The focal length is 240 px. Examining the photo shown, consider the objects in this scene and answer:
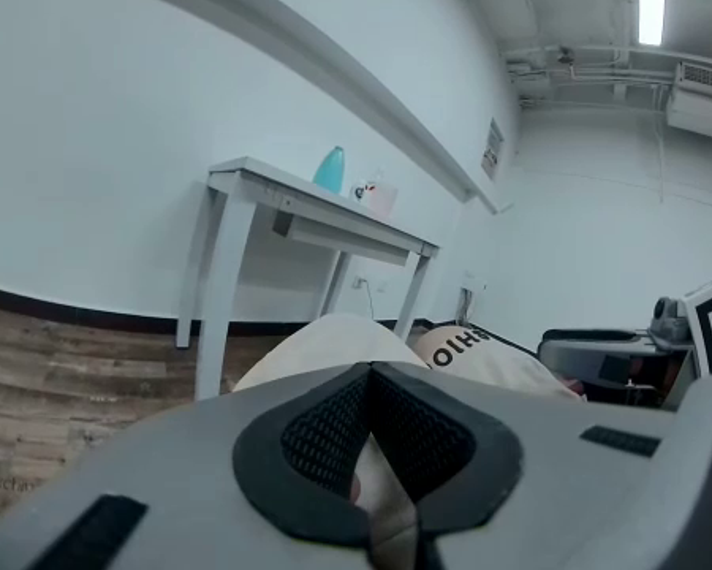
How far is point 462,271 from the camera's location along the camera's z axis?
2.392 m

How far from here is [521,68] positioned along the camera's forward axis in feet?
5.021

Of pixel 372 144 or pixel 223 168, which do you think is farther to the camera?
pixel 372 144

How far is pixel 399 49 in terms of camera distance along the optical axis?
2.973ft

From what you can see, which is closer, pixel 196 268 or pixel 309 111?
pixel 196 268

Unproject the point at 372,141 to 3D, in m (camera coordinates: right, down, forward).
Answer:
(0.091, -0.824, 1.220)

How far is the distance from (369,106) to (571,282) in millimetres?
2452

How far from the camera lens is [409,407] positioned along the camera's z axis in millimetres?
86

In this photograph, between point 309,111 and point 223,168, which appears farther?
point 309,111

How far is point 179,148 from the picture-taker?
702mm

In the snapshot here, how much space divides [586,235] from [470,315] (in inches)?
59.98

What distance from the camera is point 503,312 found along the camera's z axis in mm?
2372

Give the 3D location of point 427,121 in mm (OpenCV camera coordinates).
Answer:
(446, -1010, 1229)

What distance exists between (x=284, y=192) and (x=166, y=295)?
2.699ft

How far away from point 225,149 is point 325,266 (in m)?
0.761

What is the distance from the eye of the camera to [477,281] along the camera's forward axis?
7.834 feet

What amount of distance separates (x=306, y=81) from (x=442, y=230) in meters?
1.576

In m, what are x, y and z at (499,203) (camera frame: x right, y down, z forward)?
(1.606, -0.876, 2.304)

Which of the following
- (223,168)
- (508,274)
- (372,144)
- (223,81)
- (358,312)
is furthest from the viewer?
(508,274)

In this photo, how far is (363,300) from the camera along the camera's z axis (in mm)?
1656

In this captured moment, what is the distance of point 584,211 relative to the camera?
1764 mm

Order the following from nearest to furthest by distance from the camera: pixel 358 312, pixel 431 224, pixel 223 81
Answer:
pixel 223 81, pixel 358 312, pixel 431 224

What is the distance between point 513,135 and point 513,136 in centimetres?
2.0
